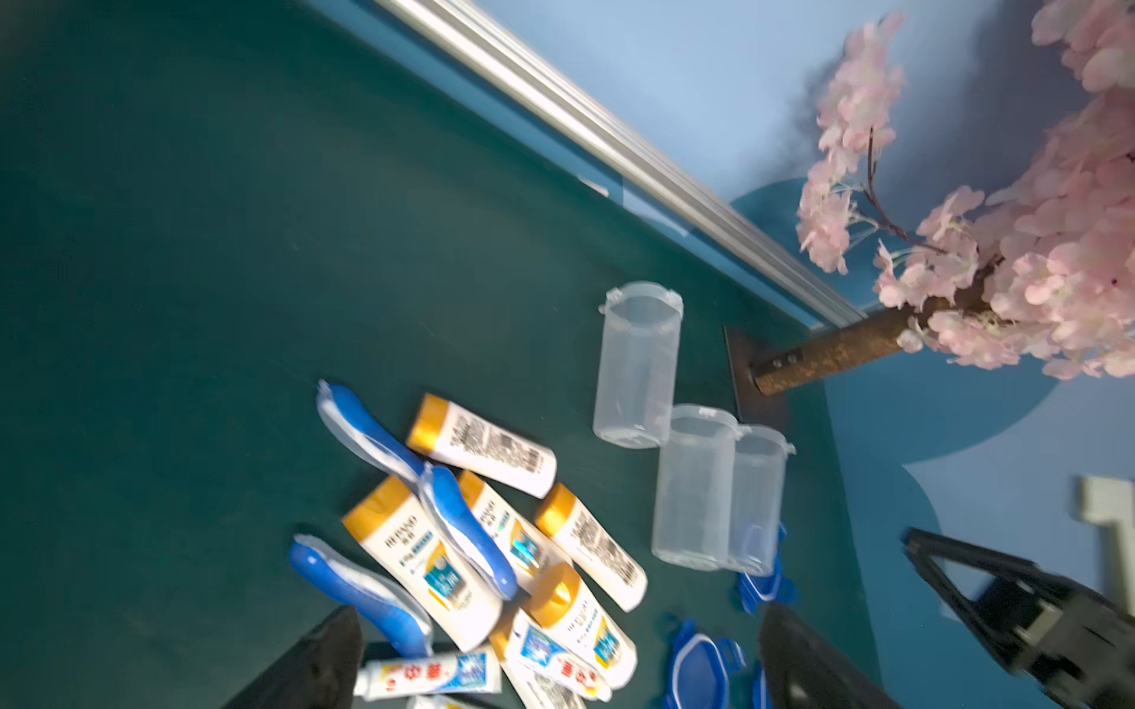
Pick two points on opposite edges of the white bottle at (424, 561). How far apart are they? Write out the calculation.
Real size ≈ 11.8 cm
Edges: (367, 497), (488, 633)
Size in the image = sqrt((488 - 367)^2 + (633 - 497)^2) = 182 px
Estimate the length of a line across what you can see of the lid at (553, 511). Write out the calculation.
Real size ≈ 3.8 cm
Edges: (540, 529), (569, 491)
Size in the image = sqrt((569 - 540)^2 + (529 - 491)^2) = 48 px
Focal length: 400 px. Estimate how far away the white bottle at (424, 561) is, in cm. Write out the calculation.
Depth = focal length * real size / size in the image = 400 * 11.8 / 182 = 25.9 cm
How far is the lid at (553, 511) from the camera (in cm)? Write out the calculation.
Depth = focal length * real size / size in the image = 400 * 3.8 / 48 = 31.7 cm
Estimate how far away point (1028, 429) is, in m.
0.542
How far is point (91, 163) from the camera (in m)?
0.234
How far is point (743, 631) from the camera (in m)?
0.451
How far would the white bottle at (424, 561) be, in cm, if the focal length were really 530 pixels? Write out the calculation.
Depth = focal length * real size / size in the image = 530 * 11.8 / 182 = 34.4 cm
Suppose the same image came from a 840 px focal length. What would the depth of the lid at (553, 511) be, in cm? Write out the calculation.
Depth = focal length * real size / size in the image = 840 * 3.8 / 48 = 66.5 cm
